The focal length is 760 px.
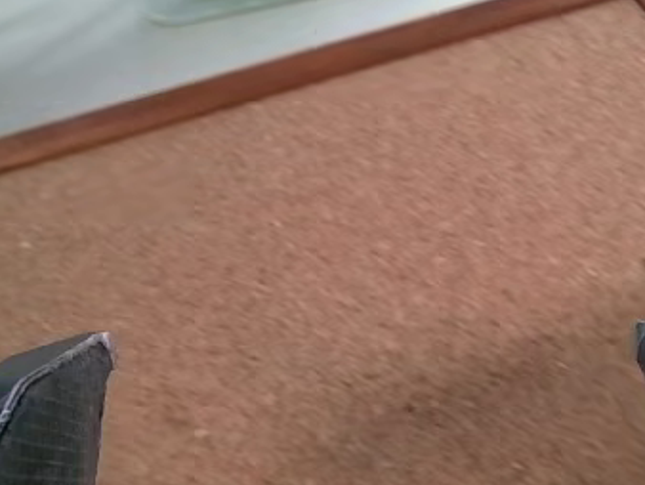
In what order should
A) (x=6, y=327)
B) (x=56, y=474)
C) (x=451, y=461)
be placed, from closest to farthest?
(x=56, y=474)
(x=451, y=461)
(x=6, y=327)

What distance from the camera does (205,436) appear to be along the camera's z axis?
0.605 ft

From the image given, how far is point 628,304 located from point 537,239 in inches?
1.23

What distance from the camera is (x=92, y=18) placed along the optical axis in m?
0.346

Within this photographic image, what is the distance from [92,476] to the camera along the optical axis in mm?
88

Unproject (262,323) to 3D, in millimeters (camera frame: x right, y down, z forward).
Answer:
(-17, 22, 205)

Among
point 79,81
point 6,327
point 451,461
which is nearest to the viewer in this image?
point 451,461

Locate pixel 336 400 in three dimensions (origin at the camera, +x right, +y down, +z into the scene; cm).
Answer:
(0.4, 4.0, 18.6)

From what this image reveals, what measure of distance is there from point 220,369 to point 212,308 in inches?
0.84

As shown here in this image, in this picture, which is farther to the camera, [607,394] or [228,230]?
[228,230]

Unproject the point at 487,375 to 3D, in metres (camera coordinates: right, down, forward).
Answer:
(0.041, 0.033, 0.185)

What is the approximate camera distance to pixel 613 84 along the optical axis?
25.3 cm

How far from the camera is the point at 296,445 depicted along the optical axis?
17.9cm

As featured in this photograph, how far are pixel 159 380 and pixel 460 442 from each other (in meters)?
0.080

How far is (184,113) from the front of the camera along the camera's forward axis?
10.59 inches

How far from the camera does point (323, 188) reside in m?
0.238

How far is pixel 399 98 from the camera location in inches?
10.29

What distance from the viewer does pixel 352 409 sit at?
183 mm

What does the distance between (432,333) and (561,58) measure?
0.406ft

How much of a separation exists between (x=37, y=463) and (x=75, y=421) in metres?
0.011

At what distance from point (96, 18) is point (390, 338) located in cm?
22.9

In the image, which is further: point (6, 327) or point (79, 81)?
point (79, 81)

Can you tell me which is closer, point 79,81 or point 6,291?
point 6,291
